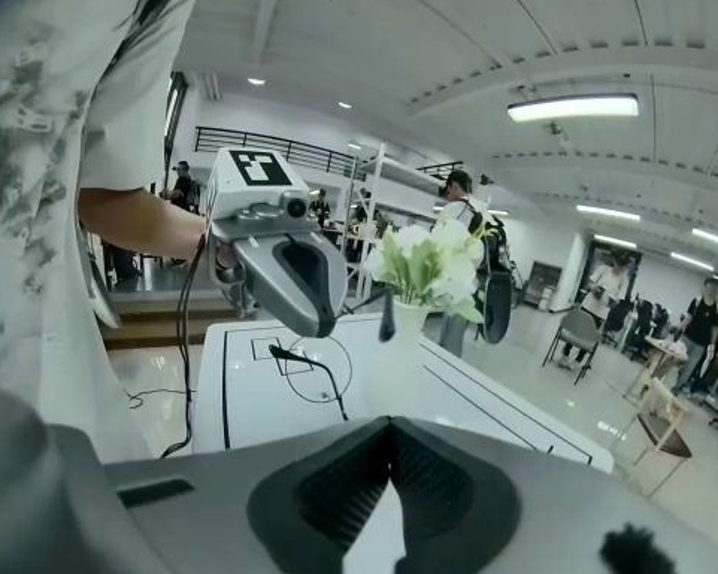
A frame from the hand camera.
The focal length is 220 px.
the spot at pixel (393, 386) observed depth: 31.8 cm
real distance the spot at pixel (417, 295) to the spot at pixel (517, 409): 37.4 cm
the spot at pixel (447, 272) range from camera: 24.2 cm
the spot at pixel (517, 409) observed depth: 37.2 cm
